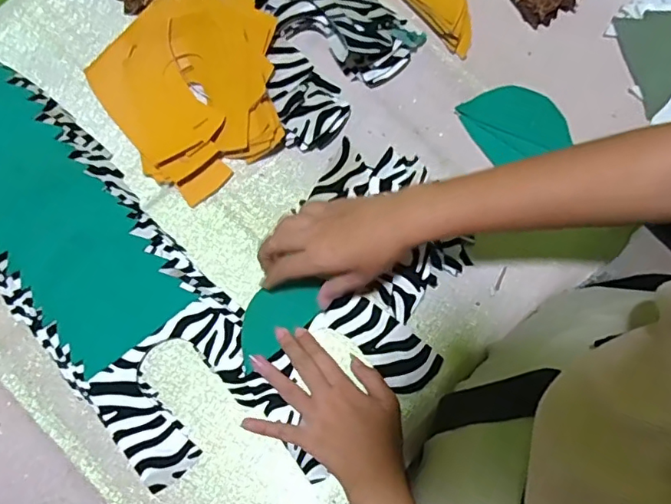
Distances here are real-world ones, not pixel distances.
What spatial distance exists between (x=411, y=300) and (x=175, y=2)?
1.171 feet

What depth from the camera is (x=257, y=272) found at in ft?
1.649

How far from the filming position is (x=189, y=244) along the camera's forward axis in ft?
1.664

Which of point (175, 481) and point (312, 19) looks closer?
point (175, 481)

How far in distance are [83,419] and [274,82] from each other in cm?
35.7

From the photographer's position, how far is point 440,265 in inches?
20.14

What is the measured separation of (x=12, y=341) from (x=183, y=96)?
282 millimetres

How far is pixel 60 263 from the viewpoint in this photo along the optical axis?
0.483 m

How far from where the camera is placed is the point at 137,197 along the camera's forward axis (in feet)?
1.680

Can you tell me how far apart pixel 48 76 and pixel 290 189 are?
277 millimetres

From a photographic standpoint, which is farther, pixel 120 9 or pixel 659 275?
pixel 120 9

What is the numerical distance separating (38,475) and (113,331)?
140mm

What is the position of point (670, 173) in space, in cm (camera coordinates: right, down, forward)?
(20.3, -4.7, 35.0)

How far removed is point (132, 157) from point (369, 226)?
10.39 inches

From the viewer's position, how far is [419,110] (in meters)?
0.555

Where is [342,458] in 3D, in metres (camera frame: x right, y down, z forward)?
(0.005, 0.164, 0.423)

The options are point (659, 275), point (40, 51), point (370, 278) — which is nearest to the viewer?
point (370, 278)

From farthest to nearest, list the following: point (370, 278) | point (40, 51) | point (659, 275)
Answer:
point (40, 51), point (659, 275), point (370, 278)

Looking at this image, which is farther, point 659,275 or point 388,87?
point 388,87

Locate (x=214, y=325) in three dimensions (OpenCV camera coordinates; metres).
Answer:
(-0.111, 0.067, 0.481)

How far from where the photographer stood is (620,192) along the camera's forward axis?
362 millimetres

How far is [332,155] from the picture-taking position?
1.765 feet

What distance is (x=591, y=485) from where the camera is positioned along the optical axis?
0.781ft
